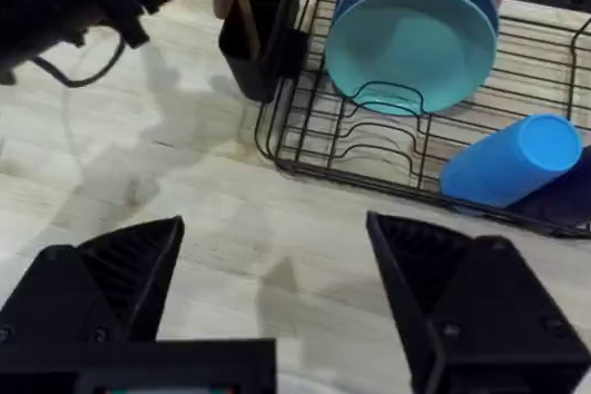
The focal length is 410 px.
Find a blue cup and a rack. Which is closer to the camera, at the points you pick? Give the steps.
Blue cup: at (528, 154), depth: about 33.7 cm
Rack: at (327, 139), depth: about 52.3 cm
Comparison: 33.7 < 52.3
Answer: blue cup
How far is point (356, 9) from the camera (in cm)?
42.2
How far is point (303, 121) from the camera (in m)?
0.529
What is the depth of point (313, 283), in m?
0.479
